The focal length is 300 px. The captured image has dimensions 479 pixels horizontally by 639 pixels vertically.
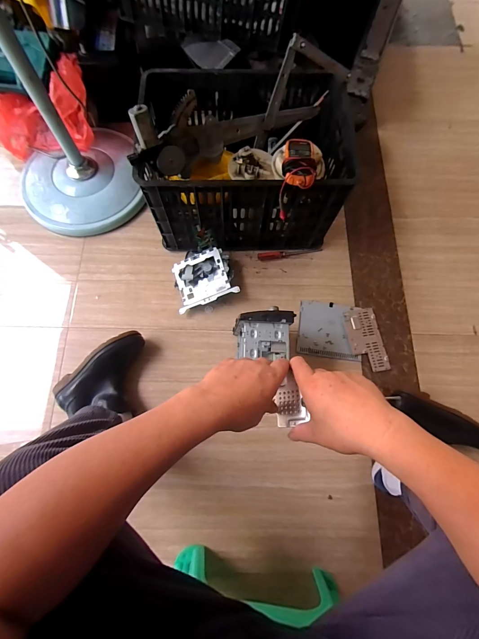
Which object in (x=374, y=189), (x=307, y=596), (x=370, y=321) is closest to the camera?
(x=307, y=596)

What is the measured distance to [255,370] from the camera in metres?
0.355

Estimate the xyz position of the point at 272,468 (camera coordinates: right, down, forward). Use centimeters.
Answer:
(8.1, 36.5, 73.4)

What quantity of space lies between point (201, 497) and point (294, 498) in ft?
0.727

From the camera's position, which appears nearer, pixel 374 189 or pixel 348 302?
pixel 348 302

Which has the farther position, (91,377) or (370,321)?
(370,321)

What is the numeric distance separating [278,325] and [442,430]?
1.633 ft

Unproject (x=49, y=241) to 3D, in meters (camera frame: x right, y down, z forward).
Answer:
(-0.588, -0.242, 0.923)

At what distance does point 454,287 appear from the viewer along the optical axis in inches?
35.70

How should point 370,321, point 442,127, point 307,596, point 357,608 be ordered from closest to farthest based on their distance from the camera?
point 357,608
point 307,596
point 370,321
point 442,127

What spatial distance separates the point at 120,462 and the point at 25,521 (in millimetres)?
71

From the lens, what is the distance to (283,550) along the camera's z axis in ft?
2.261

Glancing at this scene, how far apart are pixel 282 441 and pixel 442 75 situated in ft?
4.821

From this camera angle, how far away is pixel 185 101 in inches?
24.47

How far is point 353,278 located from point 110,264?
0.733m

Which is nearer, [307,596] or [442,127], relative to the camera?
[307,596]

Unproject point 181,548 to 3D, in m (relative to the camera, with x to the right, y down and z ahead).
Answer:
(-0.131, 0.515, 0.674)

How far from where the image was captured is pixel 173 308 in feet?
2.800

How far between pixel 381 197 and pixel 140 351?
891 mm

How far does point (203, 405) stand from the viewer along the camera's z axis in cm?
30.2

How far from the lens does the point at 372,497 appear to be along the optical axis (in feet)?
2.367

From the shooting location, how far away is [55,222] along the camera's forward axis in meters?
0.941

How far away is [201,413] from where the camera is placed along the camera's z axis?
11.68 inches
